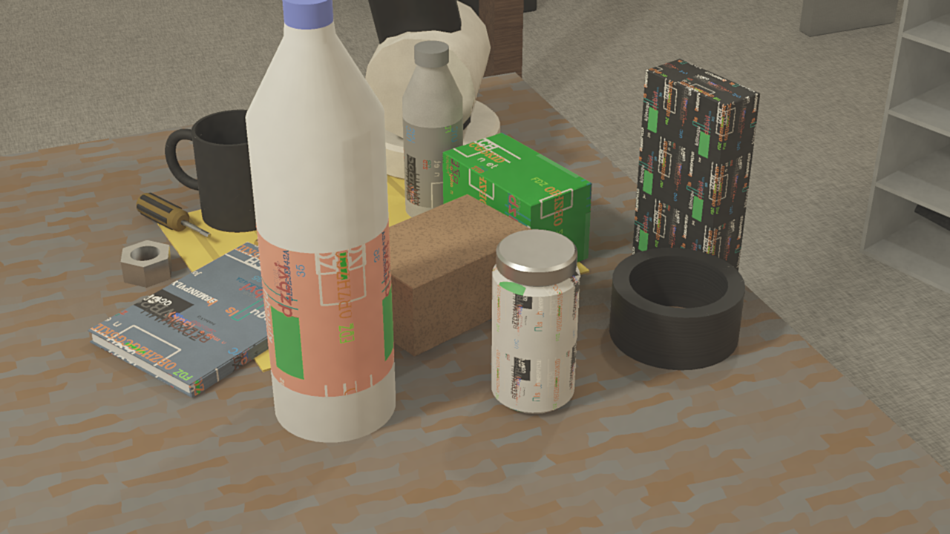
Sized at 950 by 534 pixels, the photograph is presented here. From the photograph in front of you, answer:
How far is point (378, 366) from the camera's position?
35.93 inches

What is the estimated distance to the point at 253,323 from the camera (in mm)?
1028

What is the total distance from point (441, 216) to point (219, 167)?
0.690ft

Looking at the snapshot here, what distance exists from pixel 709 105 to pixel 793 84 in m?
2.023

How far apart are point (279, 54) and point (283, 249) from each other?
4.95 inches

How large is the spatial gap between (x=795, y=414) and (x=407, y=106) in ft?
1.389

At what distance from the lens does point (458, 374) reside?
993 mm

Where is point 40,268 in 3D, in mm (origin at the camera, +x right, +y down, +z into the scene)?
(-371, 1, 1124)

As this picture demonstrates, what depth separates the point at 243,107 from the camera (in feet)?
9.282

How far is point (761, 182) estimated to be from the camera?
253.9 cm

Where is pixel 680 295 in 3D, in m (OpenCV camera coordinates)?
(0.167, 0.023, 1.067)

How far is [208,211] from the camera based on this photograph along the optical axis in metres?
1.171

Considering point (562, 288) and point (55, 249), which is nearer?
point (562, 288)

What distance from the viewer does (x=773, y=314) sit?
106.4 cm

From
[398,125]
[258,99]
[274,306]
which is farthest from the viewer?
[398,125]

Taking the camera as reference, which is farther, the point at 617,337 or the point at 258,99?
the point at 617,337

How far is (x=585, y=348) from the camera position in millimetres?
1022

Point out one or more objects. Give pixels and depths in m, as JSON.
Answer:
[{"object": "bottle", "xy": [323, 233], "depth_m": 0.837}, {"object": "nut", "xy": [146, 263], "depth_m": 1.091}]
